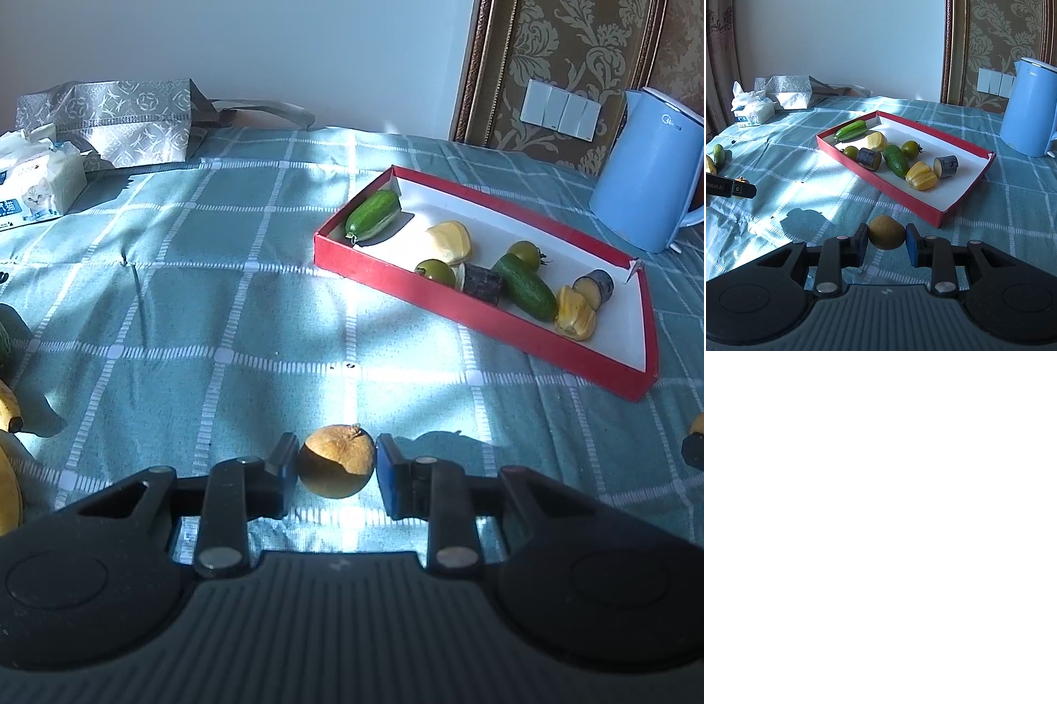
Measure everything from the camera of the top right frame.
From where the picture was taken, the blue kettle at (x=1035, y=108) is about 34.7 cm away.
Measured from the camera, the spot at (x=726, y=129) is 60.7 cm away.
In this image, the depth of the spot at (x=963, y=214) is roughly 28.1 cm.
Checking the spot at (x=873, y=181) against the spot at (x=870, y=39), the farther from the camera turns out to be the spot at (x=870, y=39).
Given the spot at (x=714, y=143) and the spot at (x=876, y=229), the farther one from the lens is the spot at (x=714, y=143).
Measured from the camera, the spot at (x=825, y=140) is 43.3 cm away.
The vector from the blue kettle at (x=1035, y=108) to the spot at (x=873, y=181) has a length of 40.3 cm.
The 3D distance between the spot at (x=870, y=39) and the spot at (x=726, y=129) comes to 67.1 cm.
